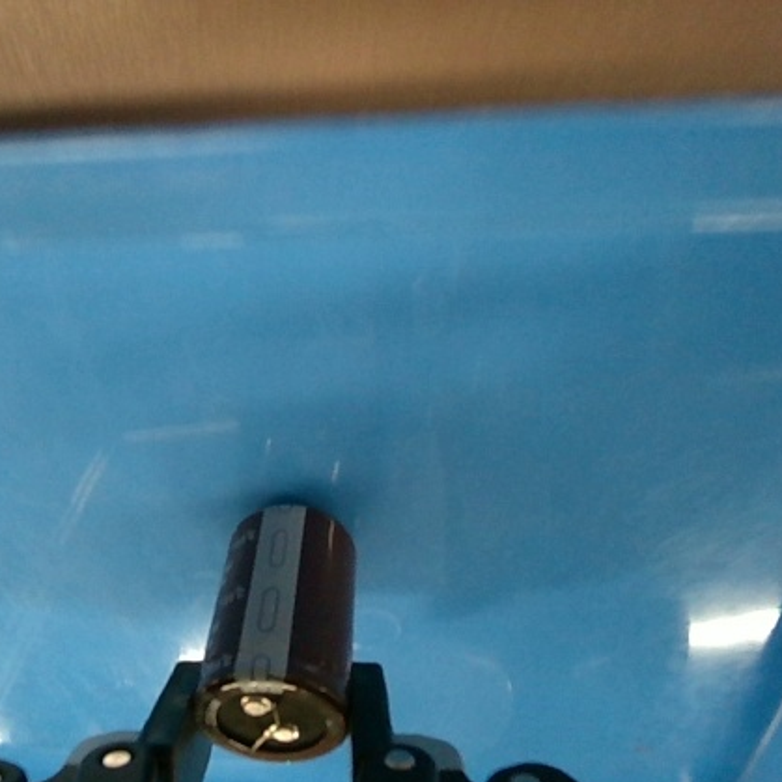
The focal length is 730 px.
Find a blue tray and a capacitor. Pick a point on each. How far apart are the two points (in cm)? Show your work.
Blue tray: at (583, 355), depth ≈ 14.0 cm
Capacitor: at (271, 700), depth ≈ 13.3 cm
Offset in the image plane ≈ 8.8 cm
Depth offset = 14.0 − 13.3 = 0.7 cm
Total distance = √(offset in the image plane² + depth offset²) = √(8.8² + 0.7²) = 8.8 cm
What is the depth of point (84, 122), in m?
0.12
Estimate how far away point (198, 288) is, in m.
0.14
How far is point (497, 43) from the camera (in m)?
0.11
